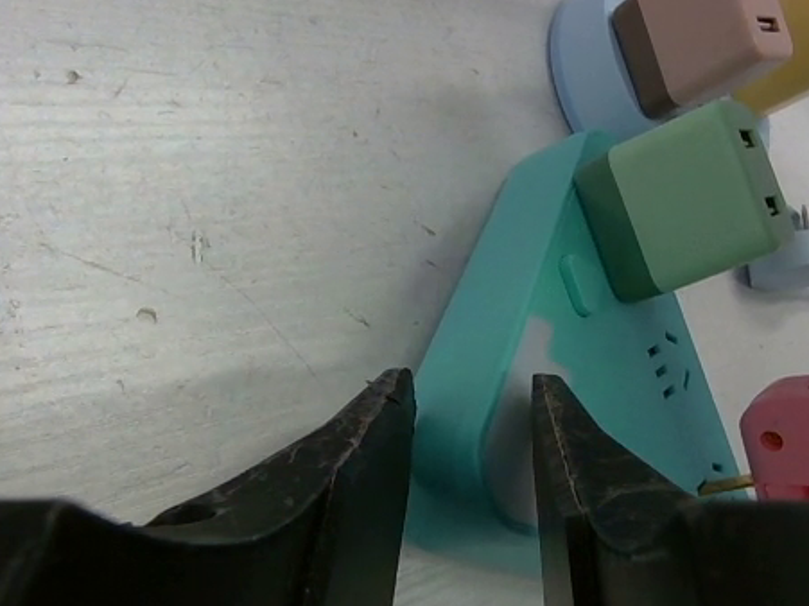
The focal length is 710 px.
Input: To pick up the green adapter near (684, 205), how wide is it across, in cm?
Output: 4.7 centimeters
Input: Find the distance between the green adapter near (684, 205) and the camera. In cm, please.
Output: 17.7 centimeters
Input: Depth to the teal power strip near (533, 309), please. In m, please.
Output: 0.164 meters
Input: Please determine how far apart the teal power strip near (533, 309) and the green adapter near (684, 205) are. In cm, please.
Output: 4.9 centimeters
